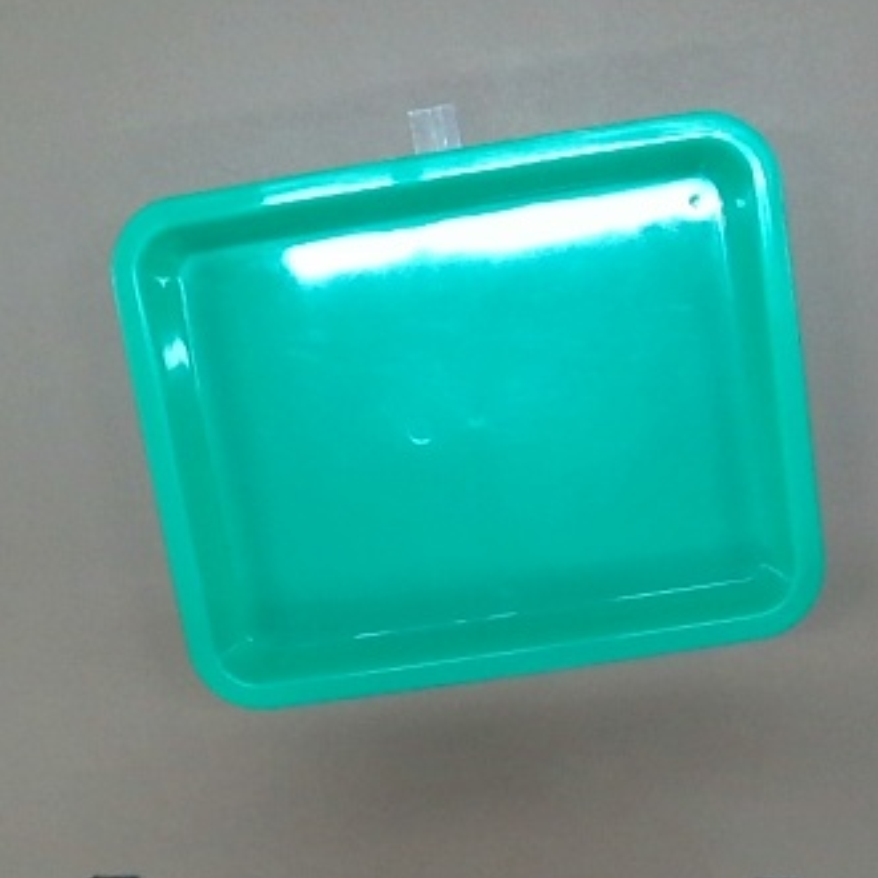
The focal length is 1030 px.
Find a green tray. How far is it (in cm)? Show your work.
Pixel: (474, 424)
Edge pixels: (153, 462), (800, 364)
Size in pixels = √((800 - 153)² + (462 - 364)²) = 654 px
Physical size ≈ 32.9 cm
Depth = focal length × physical size / size in pixels = 1030 × 32.9 / 654 = 51.8 cm
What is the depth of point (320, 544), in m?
0.564
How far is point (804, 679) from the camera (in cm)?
57.8
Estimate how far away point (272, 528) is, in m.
0.562
